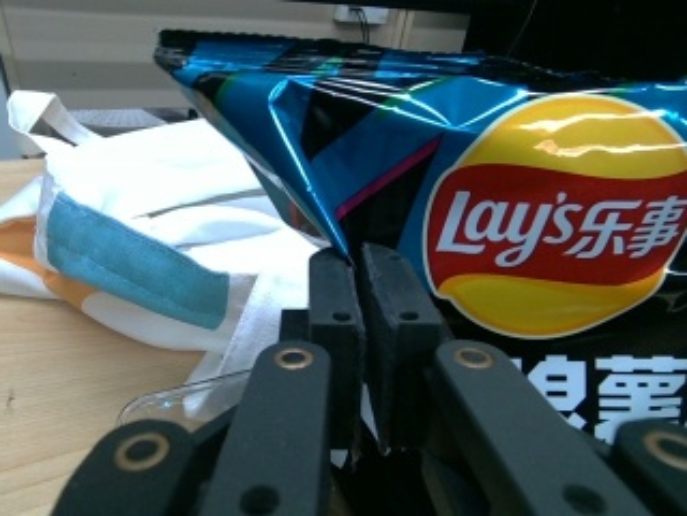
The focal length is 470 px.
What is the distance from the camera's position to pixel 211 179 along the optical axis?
36.4cm

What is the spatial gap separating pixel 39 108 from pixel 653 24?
1489 millimetres

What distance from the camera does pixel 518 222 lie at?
0.121m

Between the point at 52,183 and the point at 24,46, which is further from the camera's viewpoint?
the point at 24,46

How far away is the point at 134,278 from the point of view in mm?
200

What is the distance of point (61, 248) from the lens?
0.201 metres

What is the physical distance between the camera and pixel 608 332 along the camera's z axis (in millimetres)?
128

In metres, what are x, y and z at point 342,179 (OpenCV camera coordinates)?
(0.000, -0.017, 0.102)

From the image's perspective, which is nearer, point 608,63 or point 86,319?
point 86,319

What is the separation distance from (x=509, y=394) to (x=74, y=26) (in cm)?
141.3

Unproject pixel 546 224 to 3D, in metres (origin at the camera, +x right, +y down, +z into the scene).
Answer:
(0.051, -0.008, 0.122)

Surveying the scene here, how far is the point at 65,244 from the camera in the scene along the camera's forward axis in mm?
200

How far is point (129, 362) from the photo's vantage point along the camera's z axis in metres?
0.259

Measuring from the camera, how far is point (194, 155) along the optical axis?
1.211 feet

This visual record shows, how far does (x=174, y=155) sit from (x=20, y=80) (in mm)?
1108

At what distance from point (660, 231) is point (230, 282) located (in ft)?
0.487

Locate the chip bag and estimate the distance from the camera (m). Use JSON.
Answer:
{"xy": [559, 216], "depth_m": 0.120}

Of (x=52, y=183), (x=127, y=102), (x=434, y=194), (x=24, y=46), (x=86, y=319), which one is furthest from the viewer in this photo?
(x=127, y=102)
